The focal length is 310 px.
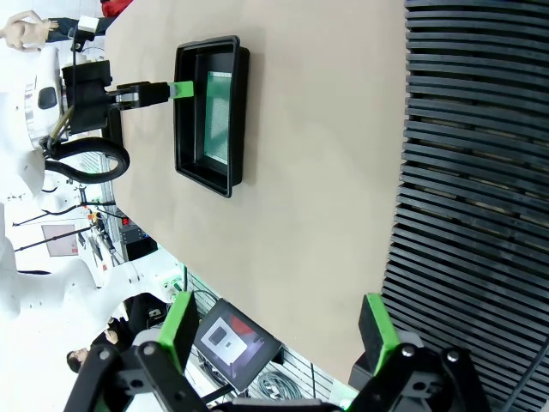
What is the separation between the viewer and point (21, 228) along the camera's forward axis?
2.261m

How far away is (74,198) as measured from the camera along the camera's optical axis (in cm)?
167.3

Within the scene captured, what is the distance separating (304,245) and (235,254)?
0.482 feet

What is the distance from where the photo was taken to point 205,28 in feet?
1.221

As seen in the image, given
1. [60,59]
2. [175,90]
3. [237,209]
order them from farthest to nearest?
[60,59] → [237,209] → [175,90]

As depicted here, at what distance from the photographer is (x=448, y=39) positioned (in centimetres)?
15.3

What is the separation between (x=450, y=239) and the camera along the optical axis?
7.60 inches

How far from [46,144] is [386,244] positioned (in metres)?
0.395

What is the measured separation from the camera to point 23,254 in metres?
2.382

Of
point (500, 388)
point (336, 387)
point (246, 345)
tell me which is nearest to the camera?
point (500, 388)

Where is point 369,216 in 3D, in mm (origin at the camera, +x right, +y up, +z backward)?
(84, -2, -263)

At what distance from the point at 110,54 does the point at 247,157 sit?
70.8 cm

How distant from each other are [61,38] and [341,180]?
3.153m

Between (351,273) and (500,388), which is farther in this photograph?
(351,273)

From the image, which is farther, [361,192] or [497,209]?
[361,192]

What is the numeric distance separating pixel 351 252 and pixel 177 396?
0.781 ft

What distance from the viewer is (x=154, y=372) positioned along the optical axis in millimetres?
79

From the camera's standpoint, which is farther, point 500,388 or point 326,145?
point 326,145

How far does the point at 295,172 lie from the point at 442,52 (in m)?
0.189

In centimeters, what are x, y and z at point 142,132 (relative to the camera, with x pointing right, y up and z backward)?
(-29.2, 18.1, -62.3)

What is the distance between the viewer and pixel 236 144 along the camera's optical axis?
0.351 meters

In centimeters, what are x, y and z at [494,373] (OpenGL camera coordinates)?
(17.0, -12.3, -16.9)

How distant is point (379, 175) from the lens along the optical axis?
0.806ft
